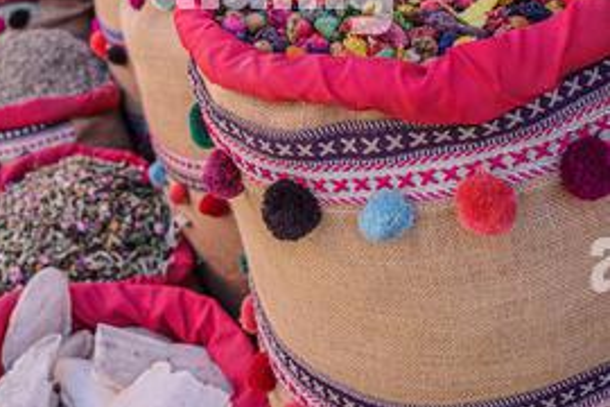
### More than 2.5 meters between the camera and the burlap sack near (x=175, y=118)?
no

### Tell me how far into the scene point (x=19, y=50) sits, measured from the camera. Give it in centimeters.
237.9

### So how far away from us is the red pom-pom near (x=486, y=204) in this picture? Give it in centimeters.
139.1

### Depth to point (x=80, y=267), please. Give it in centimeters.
194.4

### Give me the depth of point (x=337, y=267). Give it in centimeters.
148.2

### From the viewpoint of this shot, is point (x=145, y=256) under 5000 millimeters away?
yes

